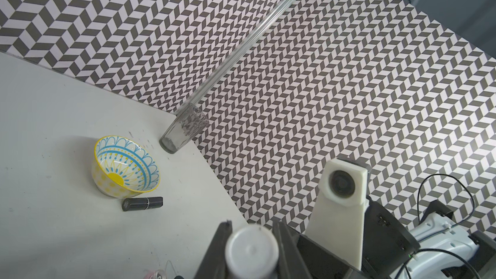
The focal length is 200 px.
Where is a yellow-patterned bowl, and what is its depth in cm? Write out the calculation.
Position in the image: (125, 169)
Endpoints: (93, 163), (158, 172)
Apparent span = √((158 − 93)² + (172 − 163)²) = 66 px
Real span ≈ 12.2 cm
Depth = focal length × real span ÷ apparent span = 200 × 12.2 ÷ 66 = 37.0 cm
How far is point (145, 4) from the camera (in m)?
0.508
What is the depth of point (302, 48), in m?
0.808
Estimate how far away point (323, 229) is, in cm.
18.1
